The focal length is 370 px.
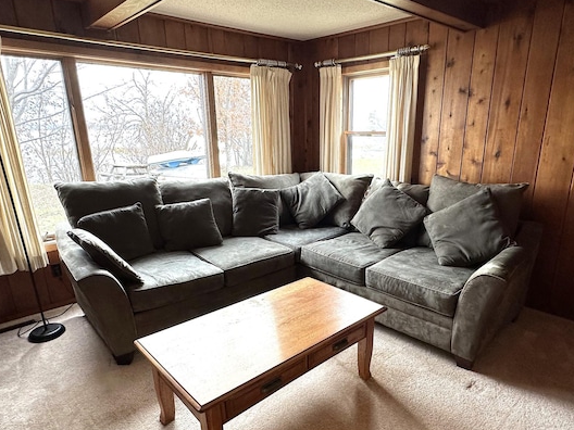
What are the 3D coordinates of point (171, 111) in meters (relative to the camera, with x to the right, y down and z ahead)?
(-1.06, -0.95, 3.54)

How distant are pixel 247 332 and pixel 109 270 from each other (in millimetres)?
1000

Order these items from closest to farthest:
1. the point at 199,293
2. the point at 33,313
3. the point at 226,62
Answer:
the point at 199,293, the point at 33,313, the point at 226,62

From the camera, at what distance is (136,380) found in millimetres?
2093

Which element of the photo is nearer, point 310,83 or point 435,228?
point 435,228

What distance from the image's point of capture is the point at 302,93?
4310mm

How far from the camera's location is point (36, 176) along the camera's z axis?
2.96m

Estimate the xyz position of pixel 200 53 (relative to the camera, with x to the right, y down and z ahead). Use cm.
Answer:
(-78, -146, 350)

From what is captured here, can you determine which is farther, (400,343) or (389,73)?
(389,73)

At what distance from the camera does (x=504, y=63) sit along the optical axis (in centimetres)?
271

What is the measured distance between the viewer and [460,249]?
2.39 meters

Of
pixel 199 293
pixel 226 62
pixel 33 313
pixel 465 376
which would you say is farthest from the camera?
pixel 226 62

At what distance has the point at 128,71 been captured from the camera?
129 inches

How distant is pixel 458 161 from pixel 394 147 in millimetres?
594

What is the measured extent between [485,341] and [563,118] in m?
1.62

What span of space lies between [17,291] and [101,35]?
203 cm

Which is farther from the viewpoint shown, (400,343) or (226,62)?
(226,62)

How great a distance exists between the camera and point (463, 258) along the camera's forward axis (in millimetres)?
2363

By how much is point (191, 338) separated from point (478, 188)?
87.4 inches

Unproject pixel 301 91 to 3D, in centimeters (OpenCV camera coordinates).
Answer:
(18, -140, 430)

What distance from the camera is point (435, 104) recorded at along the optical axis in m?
3.19

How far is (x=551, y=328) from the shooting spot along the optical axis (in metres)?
2.47

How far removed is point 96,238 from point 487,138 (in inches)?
115
